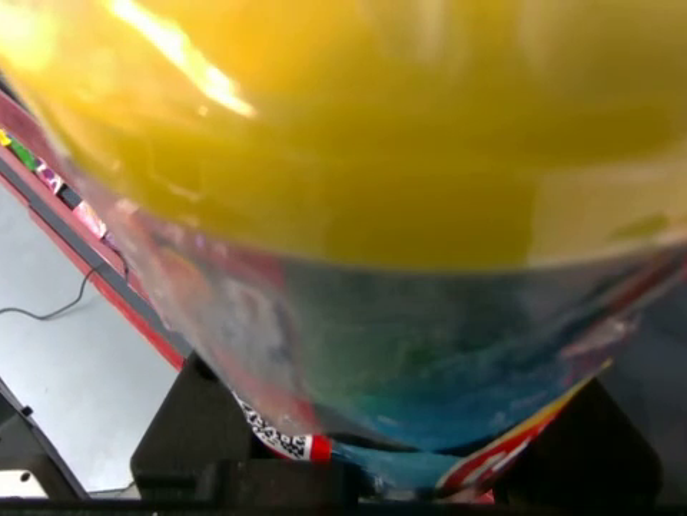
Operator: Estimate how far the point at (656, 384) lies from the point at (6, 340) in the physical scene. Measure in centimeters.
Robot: 159.0 cm
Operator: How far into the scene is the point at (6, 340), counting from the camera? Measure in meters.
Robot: 1.338 m
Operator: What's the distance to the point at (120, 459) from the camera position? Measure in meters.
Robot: 1.176 m
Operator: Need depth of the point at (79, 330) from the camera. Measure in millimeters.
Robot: 1349 mm
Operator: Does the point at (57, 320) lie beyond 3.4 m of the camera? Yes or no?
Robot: No
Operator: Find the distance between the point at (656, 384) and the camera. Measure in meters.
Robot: 0.264 m
